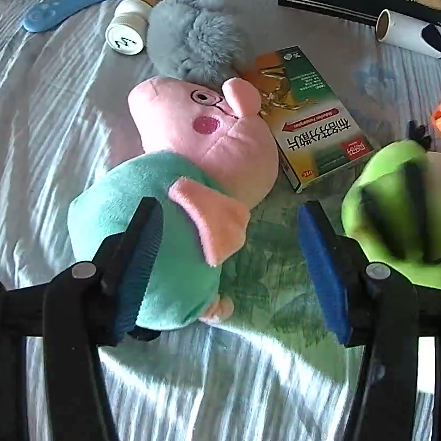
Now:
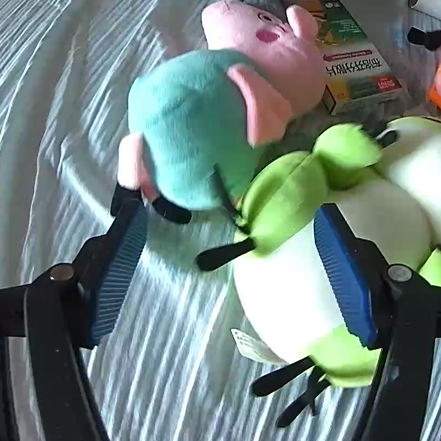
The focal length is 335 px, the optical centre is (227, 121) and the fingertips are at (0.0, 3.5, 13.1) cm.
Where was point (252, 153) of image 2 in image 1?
[214, 270]
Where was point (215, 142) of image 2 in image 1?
[169, 275]
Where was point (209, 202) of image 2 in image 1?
[178, 325]
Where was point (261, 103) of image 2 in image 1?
[214, 219]
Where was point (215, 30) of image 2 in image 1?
[146, 123]
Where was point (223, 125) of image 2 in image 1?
[176, 255]
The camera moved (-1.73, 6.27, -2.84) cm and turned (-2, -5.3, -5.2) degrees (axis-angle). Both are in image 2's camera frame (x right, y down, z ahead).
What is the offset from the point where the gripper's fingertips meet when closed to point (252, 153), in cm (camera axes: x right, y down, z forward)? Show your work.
Same point in image 1: (214, 270)
Lens distortion: too large to triangulate
Depth by eye ≈ 21.2 cm
Right of the camera = (x − centre x) × depth ÷ focal length = (252 − 227) × 21.2 ÷ 335 = 1.6 cm
Down from the camera = (y − centre y) × depth ÷ focal length = (153 − 121) × 21.2 ÷ 335 = 2.0 cm
From the fingertips = (right, down, depth) − fingertips = (1.6, 2.0, 21.2) − (0.0, 3.5, 13.1) = (1.6, -1.5, 8.1) cm
Between the fingers? no
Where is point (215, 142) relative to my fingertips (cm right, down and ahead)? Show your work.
Same point in image 1: (169, 275)
Lens distortion: too large to triangulate
Depth by eye ≈ 20.1 cm
Right of the camera = (x − centre x) × depth ÷ focal length = (215 − 227) × 20.1 ÷ 335 = -0.7 cm
Down from the camera = (y − centre y) × depth ÷ focal length = (142 − 121) × 20.1 ÷ 335 = 1.3 cm
From the fingertips = (right, down, depth) − fingertips = (-0.7, 1.3, 20.1) − (0.0, 3.5, 13.1) = (-0.7, -2.2, 7.0) cm
Between the fingers? no
